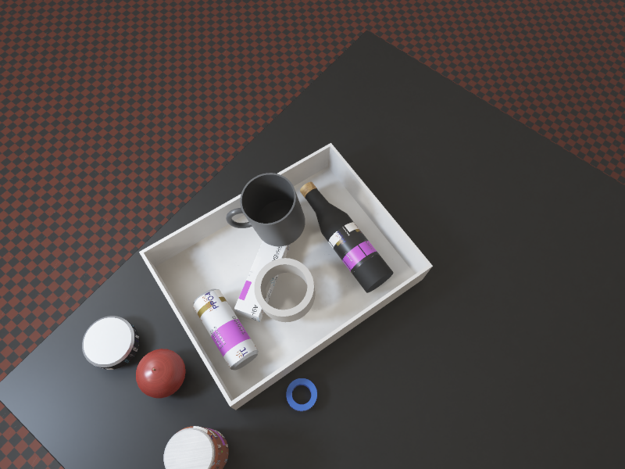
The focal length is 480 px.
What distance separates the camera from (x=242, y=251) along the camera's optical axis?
89.5 cm

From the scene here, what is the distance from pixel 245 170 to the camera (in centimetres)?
96.9

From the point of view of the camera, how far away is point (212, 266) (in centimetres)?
88.1

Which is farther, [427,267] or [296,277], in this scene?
[296,277]

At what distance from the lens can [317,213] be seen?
2.915 feet

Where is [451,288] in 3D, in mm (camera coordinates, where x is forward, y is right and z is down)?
(881, 257, 100)

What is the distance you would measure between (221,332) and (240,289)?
0.344ft

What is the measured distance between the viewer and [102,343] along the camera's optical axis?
0.787 meters

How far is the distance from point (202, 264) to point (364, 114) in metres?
0.470

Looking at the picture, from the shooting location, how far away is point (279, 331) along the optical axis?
0.837 meters

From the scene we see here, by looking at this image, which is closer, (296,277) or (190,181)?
(296,277)

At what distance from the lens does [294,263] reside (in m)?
0.789

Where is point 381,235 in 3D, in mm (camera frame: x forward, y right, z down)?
(916, 132, 2)

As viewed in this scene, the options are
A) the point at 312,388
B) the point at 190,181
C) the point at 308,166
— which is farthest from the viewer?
the point at 190,181

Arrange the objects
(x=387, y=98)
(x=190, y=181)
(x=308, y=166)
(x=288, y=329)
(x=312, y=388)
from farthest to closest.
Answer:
(x=190, y=181)
(x=387, y=98)
(x=308, y=166)
(x=288, y=329)
(x=312, y=388)

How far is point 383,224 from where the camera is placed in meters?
0.891

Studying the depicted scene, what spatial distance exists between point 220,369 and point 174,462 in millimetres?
194

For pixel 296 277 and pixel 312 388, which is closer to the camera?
pixel 312 388

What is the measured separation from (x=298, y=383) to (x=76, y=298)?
1.295 metres

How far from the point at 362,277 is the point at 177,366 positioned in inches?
13.29

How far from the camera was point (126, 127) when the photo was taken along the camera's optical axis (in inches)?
81.86

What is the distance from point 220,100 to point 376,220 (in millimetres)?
1474

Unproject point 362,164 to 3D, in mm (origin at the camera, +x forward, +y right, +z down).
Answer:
(983, 103, -144)
